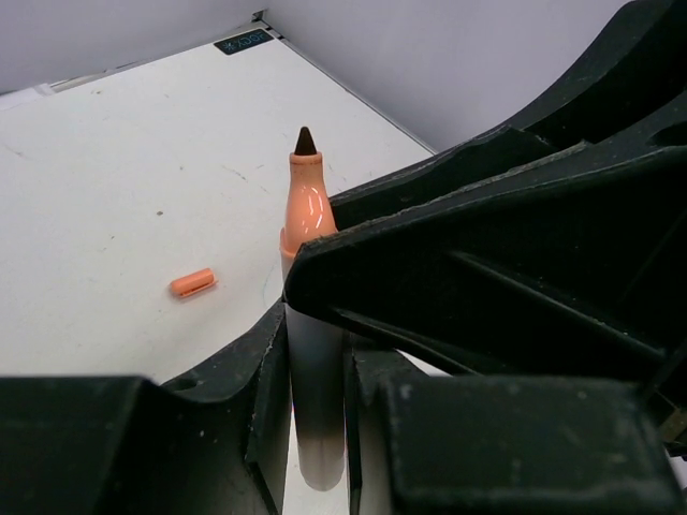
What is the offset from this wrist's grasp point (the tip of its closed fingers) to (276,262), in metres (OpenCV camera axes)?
(-0.060, -0.016, 0.322)

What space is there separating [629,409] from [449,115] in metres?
0.699

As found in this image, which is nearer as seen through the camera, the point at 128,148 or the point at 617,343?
the point at 617,343

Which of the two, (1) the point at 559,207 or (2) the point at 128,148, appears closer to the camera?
(1) the point at 559,207

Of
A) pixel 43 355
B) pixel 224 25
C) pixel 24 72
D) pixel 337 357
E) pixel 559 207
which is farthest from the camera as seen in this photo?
pixel 224 25

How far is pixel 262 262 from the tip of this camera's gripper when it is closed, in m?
0.326

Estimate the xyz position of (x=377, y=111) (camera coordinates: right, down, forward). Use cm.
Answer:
(6.9, -24.7, 69.0)

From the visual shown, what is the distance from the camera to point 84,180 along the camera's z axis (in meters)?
0.455

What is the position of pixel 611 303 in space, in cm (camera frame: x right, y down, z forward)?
(5.9, 0.9, 8.9)

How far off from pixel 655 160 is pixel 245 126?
0.558 meters

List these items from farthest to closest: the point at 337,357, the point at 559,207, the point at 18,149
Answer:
the point at 18,149 → the point at 337,357 → the point at 559,207

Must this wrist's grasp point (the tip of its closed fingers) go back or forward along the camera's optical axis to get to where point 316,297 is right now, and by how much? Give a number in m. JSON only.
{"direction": "back", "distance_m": 0.055}

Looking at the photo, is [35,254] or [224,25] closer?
[35,254]

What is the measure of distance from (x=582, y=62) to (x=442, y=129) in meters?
0.596

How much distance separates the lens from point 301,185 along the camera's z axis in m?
0.101

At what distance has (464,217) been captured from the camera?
8.4 cm

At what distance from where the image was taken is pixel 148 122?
1.729 feet

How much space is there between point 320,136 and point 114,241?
31.7 centimetres

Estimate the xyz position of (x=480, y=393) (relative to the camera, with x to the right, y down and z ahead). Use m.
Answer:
(0.012, 0.011, 0.034)

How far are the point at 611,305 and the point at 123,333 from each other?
0.391 m

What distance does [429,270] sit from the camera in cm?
8.9

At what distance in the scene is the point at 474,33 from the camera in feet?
1.913

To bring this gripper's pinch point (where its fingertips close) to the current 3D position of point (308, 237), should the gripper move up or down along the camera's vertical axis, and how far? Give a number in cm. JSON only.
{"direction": "up", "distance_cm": 2.2}

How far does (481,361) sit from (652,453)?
0.069m

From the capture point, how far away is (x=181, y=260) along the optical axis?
0.439 metres

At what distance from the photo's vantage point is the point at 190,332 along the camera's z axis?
1.316 feet

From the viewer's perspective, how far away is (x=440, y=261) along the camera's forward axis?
88 mm
